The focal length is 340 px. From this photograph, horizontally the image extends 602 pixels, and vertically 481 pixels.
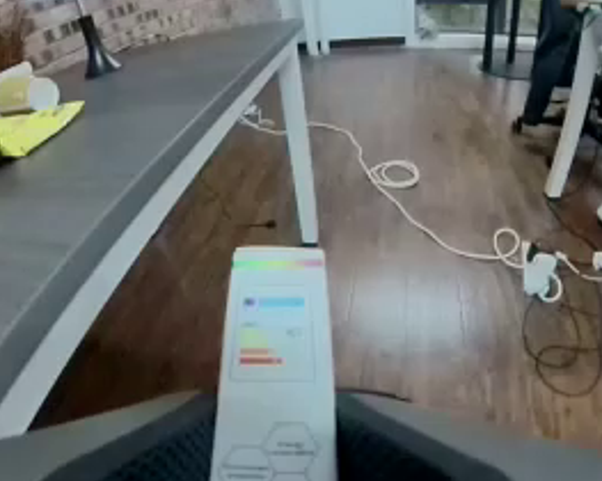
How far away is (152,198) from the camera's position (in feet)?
0.864

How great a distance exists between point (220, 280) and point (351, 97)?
5.682 ft

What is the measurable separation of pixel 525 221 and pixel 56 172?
145.3 cm

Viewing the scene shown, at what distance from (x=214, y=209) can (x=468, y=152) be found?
1267 mm

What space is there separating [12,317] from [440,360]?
3.127 ft

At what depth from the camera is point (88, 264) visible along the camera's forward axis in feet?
0.636

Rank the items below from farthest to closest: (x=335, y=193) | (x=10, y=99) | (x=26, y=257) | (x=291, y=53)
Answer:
(x=335, y=193) → (x=291, y=53) → (x=10, y=99) → (x=26, y=257)

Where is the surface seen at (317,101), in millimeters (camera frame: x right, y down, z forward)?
(121, -963, 2288)

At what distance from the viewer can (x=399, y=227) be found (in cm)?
127.9

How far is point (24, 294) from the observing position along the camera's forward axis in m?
0.154

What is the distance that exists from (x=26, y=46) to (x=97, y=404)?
3.771 ft

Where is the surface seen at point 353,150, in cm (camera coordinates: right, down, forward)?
(27.7, -46.7, 174.3)

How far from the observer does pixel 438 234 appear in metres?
1.228

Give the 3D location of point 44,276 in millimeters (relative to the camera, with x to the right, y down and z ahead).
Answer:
(-145, 22, 164)

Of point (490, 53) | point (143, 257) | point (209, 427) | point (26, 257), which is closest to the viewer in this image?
point (209, 427)

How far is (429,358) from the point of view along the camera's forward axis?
894mm

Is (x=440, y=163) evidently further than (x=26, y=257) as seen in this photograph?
Yes

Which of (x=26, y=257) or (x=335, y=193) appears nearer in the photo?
(x=26, y=257)

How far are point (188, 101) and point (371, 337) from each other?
813mm

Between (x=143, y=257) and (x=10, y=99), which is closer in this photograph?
(x=10, y=99)

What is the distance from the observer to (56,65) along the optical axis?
94.5 centimetres

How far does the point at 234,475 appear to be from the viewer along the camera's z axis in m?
0.088

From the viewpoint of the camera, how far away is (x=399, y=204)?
54.12 inches
